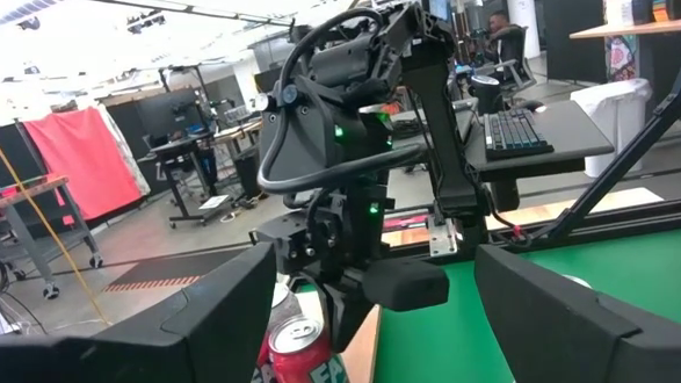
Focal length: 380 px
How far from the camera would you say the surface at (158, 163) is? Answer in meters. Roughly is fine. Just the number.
4.2
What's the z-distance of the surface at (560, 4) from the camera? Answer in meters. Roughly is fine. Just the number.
4.2
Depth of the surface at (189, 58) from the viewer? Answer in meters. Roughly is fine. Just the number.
5.2
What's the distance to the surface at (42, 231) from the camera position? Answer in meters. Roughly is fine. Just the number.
3.8
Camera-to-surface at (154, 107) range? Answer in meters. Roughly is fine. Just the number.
3.9
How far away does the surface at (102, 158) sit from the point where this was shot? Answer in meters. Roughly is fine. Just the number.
5.2
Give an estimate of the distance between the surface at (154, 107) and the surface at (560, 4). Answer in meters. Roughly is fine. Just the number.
4.6
